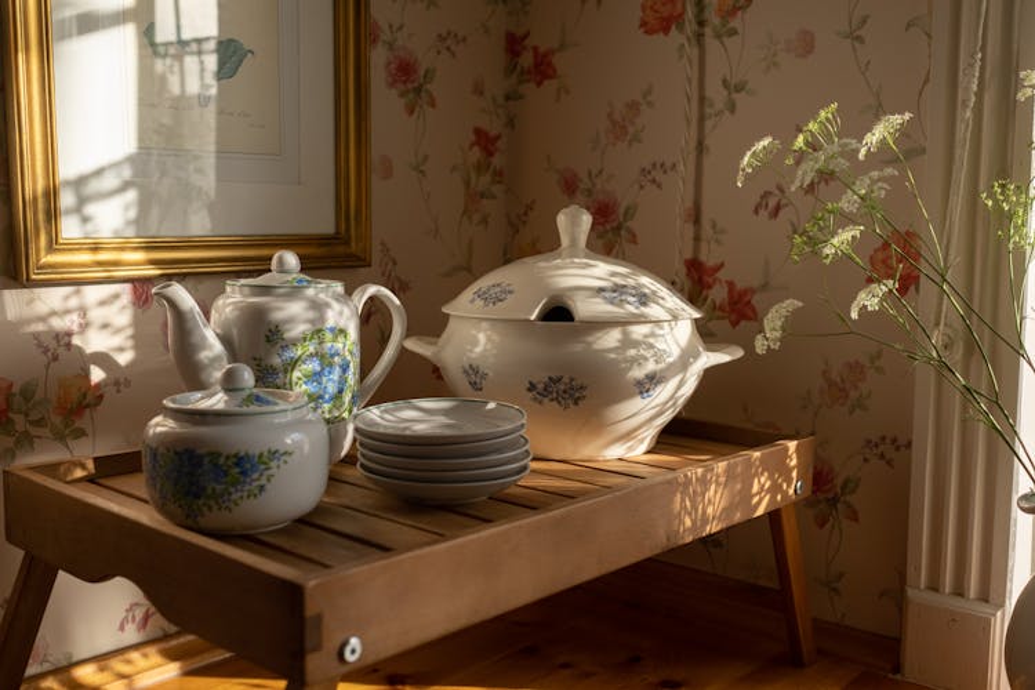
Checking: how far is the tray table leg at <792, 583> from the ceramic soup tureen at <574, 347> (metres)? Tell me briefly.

roughly 0.36 m

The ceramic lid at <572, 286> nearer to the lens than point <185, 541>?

Nope.

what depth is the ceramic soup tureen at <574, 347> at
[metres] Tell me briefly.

About 1.57 m from the camera.

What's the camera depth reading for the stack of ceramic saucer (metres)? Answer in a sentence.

It's roughly 1.43 m from the lens.

